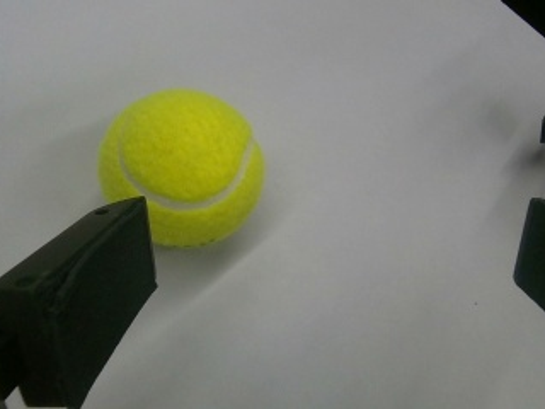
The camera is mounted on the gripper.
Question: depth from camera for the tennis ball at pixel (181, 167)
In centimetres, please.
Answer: 12.9 centimetres or so.

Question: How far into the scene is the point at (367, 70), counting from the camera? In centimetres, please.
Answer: Depth: 27.9 centimetres.

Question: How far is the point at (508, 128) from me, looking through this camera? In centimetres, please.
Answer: About 30.1 centimetres from the camera.

